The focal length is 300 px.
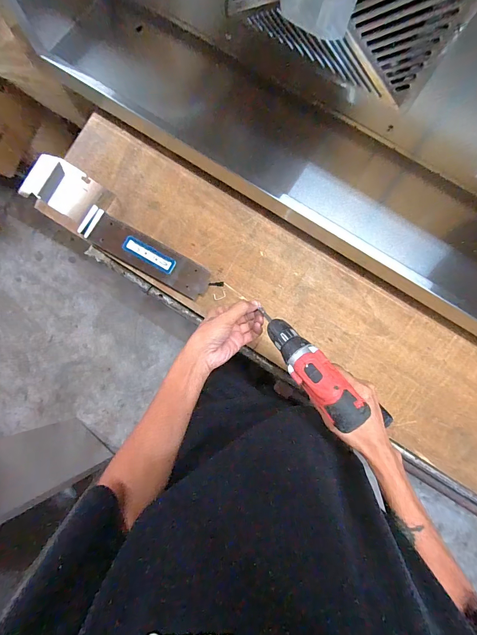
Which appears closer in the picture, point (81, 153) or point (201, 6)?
point (81, 153)

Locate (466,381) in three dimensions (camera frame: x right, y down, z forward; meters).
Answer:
(0.472, 0.133, 0.625)

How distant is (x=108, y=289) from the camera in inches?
56.12

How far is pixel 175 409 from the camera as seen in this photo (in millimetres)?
417

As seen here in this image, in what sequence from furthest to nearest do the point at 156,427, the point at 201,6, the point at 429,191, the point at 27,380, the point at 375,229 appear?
the point at 27,380, the point at 201,6, the point at 429,191, the point at 375,229, the point at 156,427

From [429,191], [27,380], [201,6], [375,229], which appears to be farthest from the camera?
[27,380]

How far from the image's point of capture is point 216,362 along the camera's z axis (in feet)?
1.53

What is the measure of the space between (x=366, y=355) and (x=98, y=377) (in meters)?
1.22

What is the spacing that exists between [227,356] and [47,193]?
22.73 inches

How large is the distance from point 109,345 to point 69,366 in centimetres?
22.0

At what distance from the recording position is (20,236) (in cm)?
144.7

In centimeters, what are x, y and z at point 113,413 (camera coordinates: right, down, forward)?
(-58.4, 45.0, 141.0)

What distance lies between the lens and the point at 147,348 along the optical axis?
1.43 metres

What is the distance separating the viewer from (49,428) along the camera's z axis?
1331mm

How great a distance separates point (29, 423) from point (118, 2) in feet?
5.21

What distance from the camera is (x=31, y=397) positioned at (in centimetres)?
144.7

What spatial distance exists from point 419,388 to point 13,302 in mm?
1679

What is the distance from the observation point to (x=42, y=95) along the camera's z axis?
99.1cm

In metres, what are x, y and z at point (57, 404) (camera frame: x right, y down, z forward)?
(-0.852, 0.413, 1.427)

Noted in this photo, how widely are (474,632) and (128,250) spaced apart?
29.16 inches

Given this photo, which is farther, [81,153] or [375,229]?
[81,153]

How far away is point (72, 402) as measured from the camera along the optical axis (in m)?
1.40

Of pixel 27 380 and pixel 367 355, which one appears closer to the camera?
pixel 367 355
